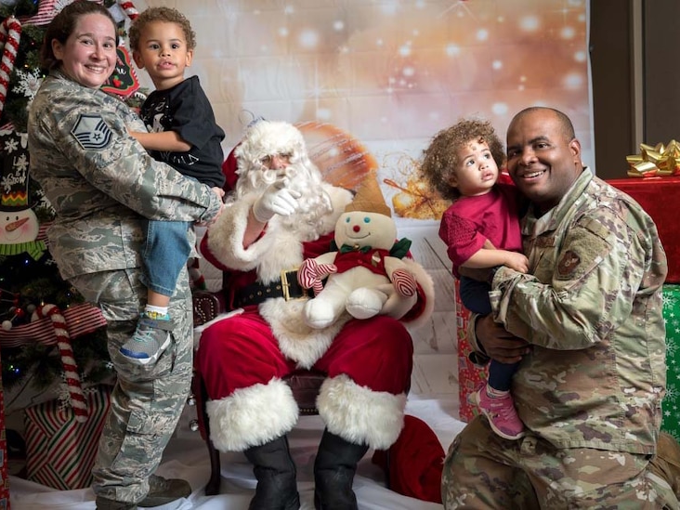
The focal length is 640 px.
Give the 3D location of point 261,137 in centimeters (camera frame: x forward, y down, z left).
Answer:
(257, -48, 32)

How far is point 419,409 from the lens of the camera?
3154mm

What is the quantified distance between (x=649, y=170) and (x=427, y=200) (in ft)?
3.83

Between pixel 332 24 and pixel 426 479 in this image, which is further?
pixel 332 24

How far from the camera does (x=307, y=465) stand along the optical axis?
2630mm

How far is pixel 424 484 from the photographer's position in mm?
2313

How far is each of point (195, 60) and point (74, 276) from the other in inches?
69.7

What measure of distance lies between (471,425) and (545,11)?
7.31 ft

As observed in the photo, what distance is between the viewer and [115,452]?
6.41ft

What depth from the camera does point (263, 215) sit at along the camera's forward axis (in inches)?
88.1

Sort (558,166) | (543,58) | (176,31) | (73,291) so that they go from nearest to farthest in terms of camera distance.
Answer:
(558,166) → (176,31) → (73,291) → (543,58)

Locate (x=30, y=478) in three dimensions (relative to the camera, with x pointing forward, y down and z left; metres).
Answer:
(2.57, 0.91, 1.25)

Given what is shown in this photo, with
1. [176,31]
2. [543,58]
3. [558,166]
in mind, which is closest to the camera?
[558,166]

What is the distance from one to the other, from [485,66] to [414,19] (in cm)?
43

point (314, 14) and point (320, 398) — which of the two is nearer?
point (320, 398)

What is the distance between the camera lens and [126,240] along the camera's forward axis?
186cm

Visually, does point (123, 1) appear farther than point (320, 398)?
Yes

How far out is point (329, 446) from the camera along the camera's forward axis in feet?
7.10

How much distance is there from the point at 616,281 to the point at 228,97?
2.33 m

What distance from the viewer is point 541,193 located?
170 centimetres

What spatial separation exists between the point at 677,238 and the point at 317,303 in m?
1.30

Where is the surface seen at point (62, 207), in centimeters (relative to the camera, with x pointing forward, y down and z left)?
(184, -14, 80)

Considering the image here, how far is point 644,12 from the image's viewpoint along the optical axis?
3455 mm
